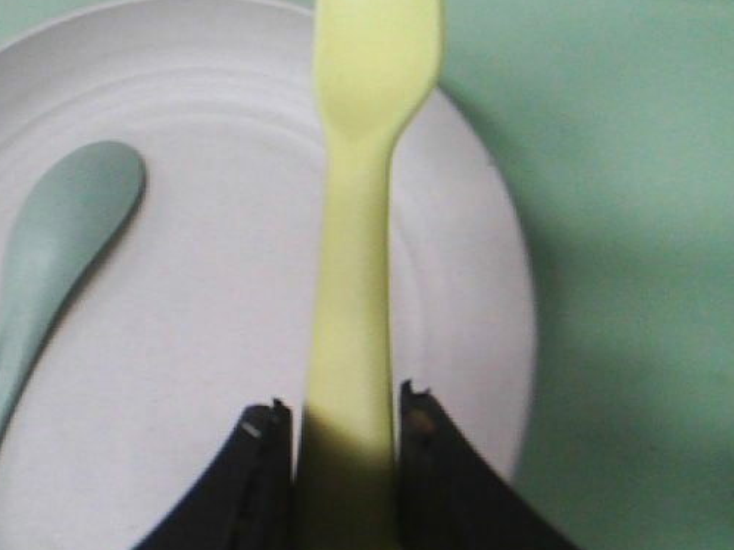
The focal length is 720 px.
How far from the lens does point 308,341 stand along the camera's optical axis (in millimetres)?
229

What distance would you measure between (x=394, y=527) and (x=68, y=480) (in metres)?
0.177

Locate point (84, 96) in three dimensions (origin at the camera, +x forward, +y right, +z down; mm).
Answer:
(246, -98, -62)

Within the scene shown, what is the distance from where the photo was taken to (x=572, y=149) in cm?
24.2

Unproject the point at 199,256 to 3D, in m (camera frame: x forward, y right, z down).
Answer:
(0.238, -0.056, -0.006)

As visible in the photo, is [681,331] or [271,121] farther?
[271,121]

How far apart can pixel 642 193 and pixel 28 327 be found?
0.199 metres

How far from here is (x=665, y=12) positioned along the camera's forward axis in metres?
0.251

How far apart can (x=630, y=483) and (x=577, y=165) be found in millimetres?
99

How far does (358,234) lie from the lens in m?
0.120

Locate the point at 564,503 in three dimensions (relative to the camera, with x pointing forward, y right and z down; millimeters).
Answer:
(213, 56, 65)

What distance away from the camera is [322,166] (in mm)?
239

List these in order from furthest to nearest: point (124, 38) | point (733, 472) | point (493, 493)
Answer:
point (124, 38) > point (733, 472) > point (493, 493)

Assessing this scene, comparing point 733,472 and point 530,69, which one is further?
point 530,69

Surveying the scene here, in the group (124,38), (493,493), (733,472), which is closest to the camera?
(493,493)

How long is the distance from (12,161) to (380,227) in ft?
0.582

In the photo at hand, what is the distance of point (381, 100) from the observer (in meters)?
0.130

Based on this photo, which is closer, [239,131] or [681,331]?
[681,331]

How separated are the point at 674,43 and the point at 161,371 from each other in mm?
201

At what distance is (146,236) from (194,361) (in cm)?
4.6

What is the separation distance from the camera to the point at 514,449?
193 millimetres

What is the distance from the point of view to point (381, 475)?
0.089 meters

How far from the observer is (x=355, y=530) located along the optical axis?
0.316ft
